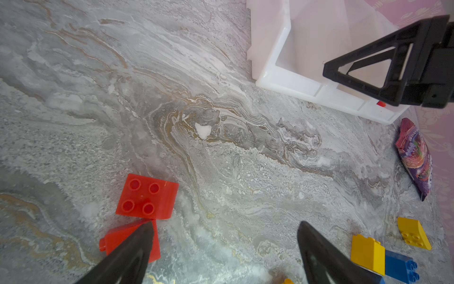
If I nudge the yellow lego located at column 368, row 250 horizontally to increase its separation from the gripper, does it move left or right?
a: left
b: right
b
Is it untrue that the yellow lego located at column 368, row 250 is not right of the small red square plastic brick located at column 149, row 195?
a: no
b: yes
b
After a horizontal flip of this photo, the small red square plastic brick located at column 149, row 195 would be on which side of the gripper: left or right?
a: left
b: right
b
